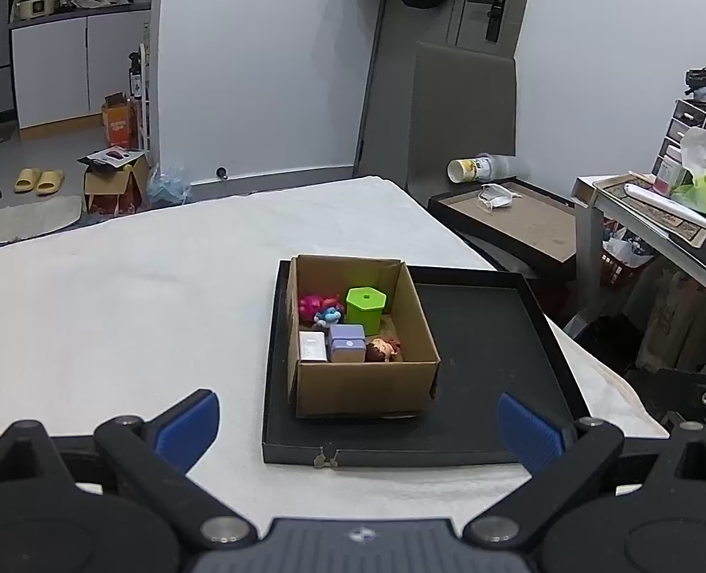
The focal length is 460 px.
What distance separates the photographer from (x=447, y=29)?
135.7 cm

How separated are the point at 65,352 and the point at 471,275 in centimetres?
60.5

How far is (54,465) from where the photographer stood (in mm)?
67

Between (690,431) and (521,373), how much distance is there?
546 mm

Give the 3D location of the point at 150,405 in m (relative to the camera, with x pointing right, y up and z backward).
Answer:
(-0.230, -0.135, -0.477)

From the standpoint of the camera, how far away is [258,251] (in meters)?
0.751

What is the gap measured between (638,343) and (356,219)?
736 millimetres

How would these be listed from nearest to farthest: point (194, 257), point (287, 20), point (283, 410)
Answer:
point (283, 410) → point (194, 257) → point (287, 20)

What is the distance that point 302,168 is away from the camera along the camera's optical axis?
192.5 cm

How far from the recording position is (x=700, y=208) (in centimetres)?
58.2

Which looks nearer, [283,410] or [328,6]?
[283,410]

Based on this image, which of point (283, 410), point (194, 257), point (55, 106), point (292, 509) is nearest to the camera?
point (292, 509)

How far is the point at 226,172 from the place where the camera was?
176.3cm

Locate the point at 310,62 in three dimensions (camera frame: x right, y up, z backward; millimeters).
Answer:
(-165, 872, -1646)

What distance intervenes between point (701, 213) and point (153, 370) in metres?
0.854

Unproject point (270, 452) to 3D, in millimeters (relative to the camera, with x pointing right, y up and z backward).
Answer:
(-82, -164, -433)

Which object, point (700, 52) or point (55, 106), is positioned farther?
point (55, 106)

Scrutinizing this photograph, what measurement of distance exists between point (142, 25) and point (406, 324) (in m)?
2.461

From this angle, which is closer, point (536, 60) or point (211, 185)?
point (536, 60)

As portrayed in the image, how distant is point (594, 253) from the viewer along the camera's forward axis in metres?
0.754

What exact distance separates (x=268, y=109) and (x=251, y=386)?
143.8 centimetres

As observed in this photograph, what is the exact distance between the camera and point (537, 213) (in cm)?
108.0

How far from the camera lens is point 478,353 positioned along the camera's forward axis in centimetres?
61.5
